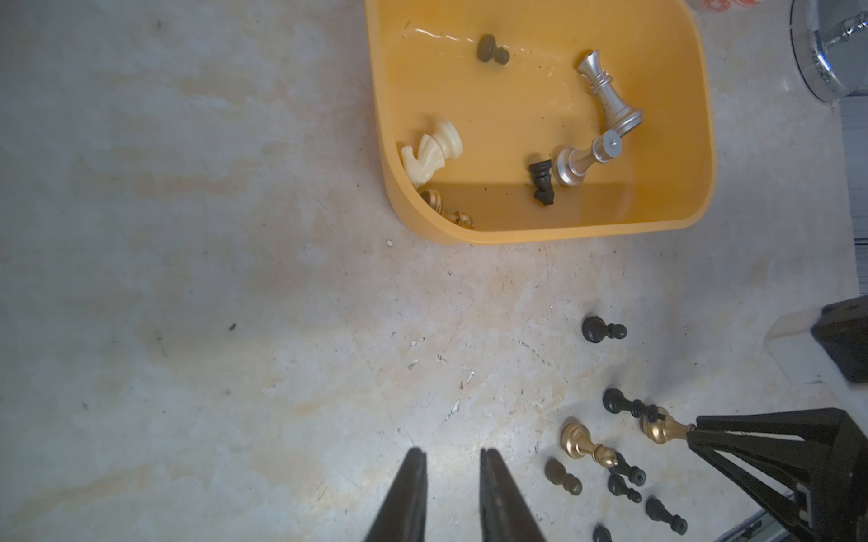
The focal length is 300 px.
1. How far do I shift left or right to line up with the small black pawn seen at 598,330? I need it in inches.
4.9 to the right
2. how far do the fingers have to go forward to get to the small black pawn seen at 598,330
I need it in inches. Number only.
5.5
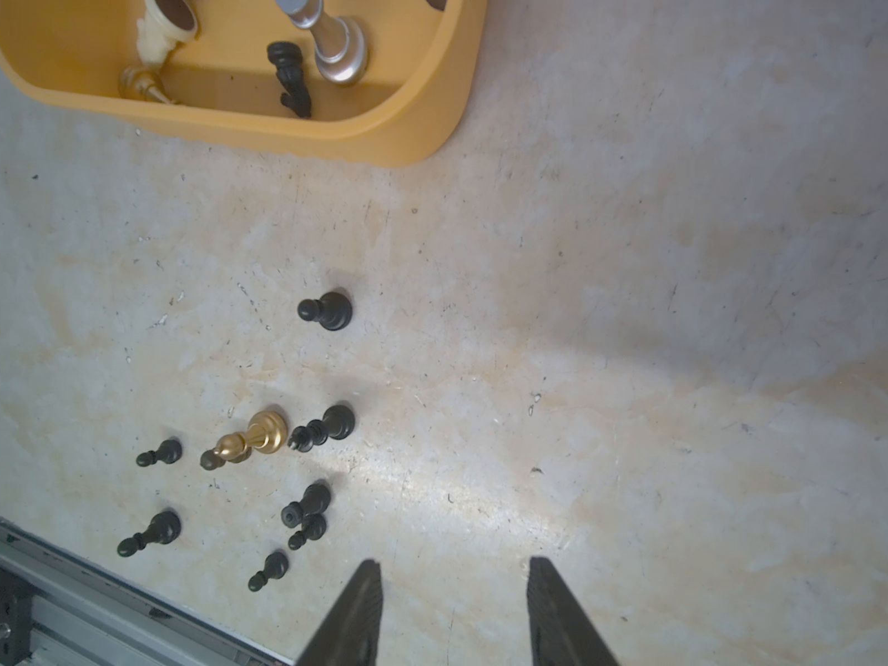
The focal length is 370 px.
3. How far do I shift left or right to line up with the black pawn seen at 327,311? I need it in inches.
2.9 to the left
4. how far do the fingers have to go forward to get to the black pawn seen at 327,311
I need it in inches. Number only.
5.1
